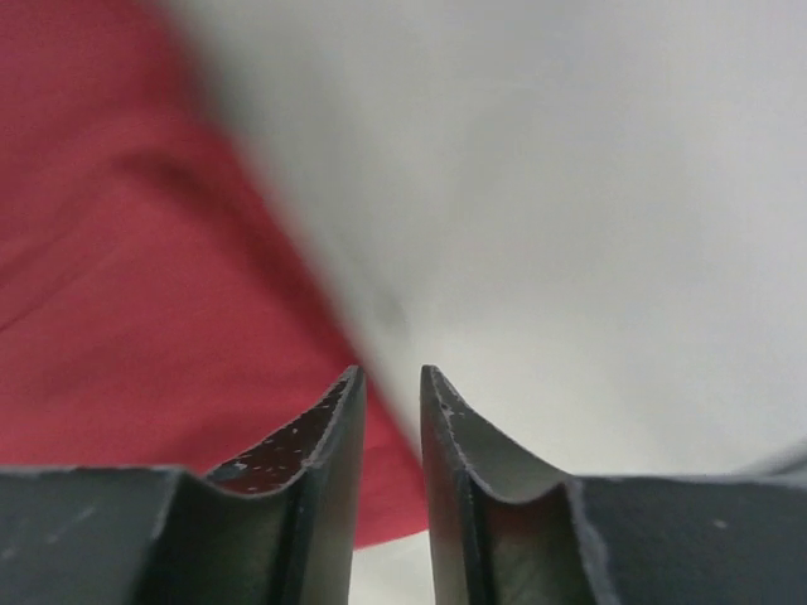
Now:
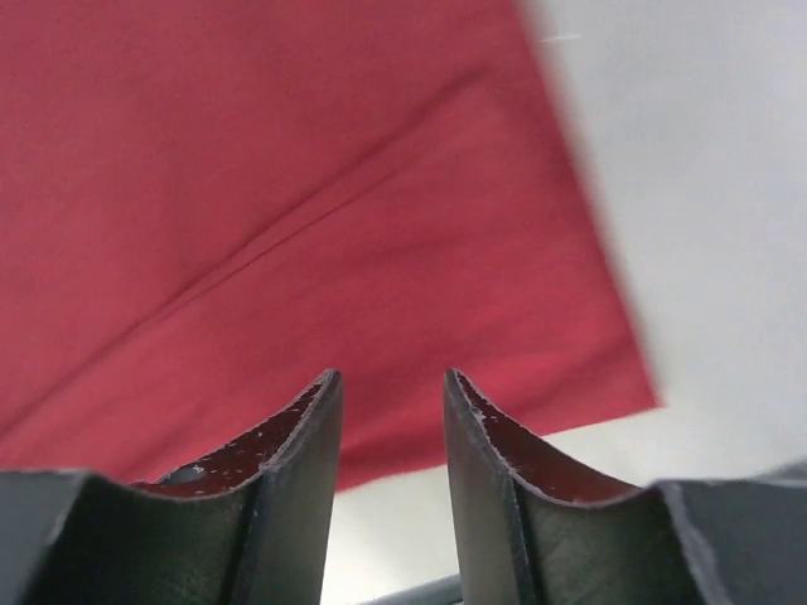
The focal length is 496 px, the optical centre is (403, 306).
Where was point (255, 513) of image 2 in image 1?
on the gripper
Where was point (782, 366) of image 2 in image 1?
[751, 382]
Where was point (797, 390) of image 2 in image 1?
[766, 406]
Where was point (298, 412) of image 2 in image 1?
on the gripper
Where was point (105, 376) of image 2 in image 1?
out of view
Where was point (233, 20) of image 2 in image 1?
out of view
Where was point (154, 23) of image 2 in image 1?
out of view
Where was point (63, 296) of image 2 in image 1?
out of view
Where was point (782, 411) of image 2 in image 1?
[749, 430]
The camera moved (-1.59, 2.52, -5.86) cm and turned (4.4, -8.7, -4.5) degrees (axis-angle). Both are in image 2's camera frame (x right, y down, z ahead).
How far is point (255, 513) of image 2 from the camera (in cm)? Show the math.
Match in image 1: it moves with the camera, so can't triangulate
Depth: about 5.7 cm
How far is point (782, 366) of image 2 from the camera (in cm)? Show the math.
Match in image 1: (751, 382)
Lens distortion: small
Without the rotation = (751, 382) rotated by (-4.4, 8.7, 4.5) degrees = (876, 469)
Shift in y = 469 - 366 = 103 px
Pixels from centre = 469 - 306 = 163 px
Depth = (focal length * move down - pixels from centre * move ahead) / shift = (496 * 2.52 - 163 * (-5.86)) / 103 = (1249.92 - (-955.18)) / 103 = 2205.1 / 103 = 21.4 cm
